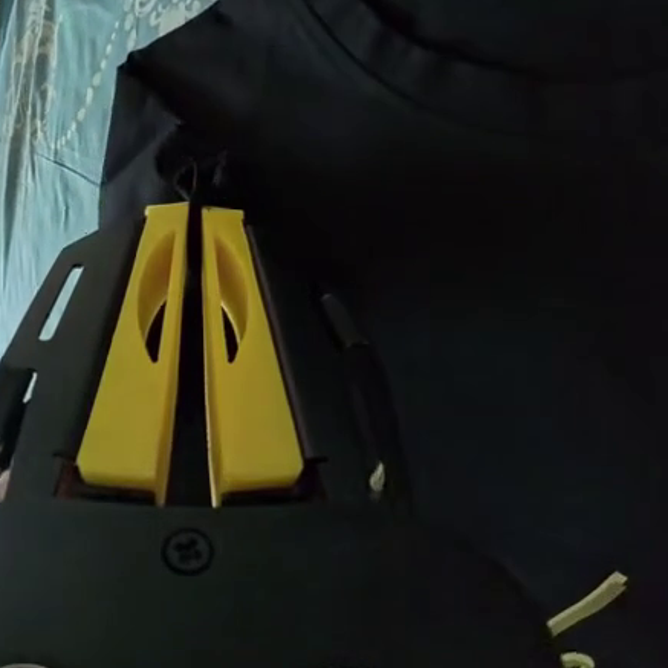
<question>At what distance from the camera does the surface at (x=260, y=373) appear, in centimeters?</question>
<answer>About 7.9cm from the camera.</answer>
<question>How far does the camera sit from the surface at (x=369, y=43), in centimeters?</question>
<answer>The camera is 16.6cm from the surface at (x=369, y=43).</answer>
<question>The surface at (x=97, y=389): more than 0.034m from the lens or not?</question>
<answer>Yes</answer>
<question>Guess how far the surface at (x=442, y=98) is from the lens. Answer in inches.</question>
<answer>It's roughly 6.2in from the lens.</answer>
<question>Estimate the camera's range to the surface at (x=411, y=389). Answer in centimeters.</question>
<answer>Close to 19.1cm.</answer>
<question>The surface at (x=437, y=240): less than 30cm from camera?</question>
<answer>Yes</answer>
